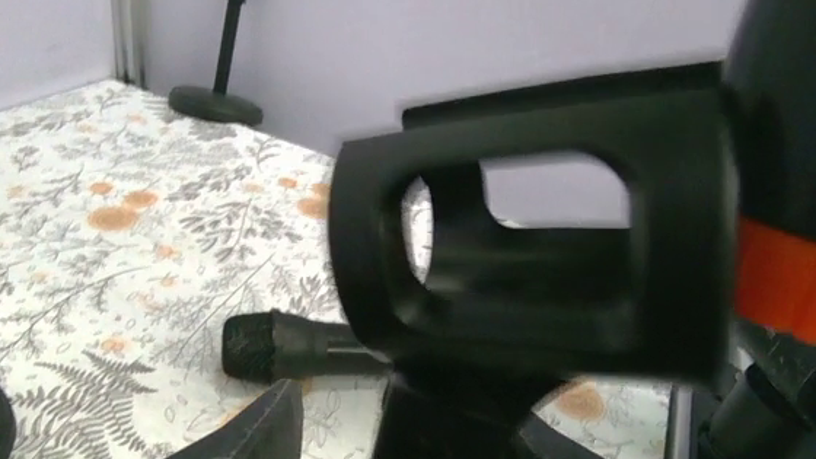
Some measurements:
With 0.062 metres more along my pointing direction, would I still be short of the mic at x=279, y=344?
Answer:
yes
Should the end effector go left or right so it's aligned with the mic at x=279, y=344?
Answer:
Left, judging by the image.
